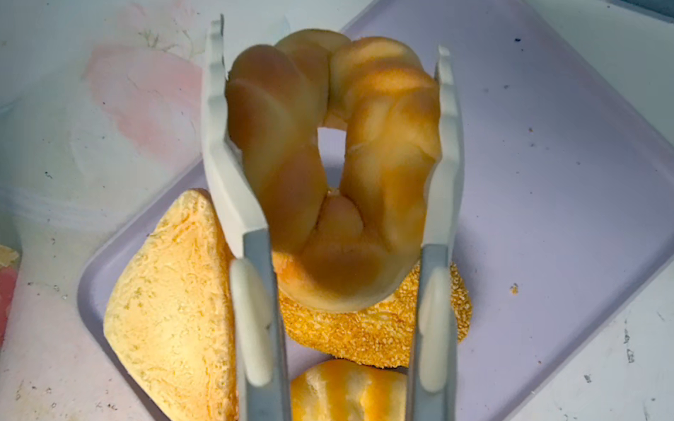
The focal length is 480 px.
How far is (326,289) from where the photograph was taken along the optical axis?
13.5 cm

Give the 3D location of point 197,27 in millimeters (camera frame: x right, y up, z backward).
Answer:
(-107, 125, -404)

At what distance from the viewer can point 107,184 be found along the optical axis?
37.4 cm

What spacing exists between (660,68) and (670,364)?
200 mm

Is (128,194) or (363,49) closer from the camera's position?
(363,49)

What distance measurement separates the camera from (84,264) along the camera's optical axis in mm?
356

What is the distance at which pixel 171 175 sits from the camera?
37.2 cm

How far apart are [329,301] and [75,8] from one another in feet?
1.26

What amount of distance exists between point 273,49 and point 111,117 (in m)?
0.29

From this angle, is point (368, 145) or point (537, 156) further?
point (537, 156)

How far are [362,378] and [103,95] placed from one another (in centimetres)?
28.4

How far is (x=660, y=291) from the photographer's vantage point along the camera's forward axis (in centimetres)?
32.4

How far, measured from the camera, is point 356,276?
0.14m

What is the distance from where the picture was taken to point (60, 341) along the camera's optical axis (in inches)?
13.36

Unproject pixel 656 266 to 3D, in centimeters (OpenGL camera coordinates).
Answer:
(22.1, -3.8, -32.7)

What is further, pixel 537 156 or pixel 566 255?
pixel 537 156

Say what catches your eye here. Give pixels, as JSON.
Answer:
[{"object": "ring bun", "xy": [384, 126]}]

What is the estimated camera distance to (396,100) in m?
0.15
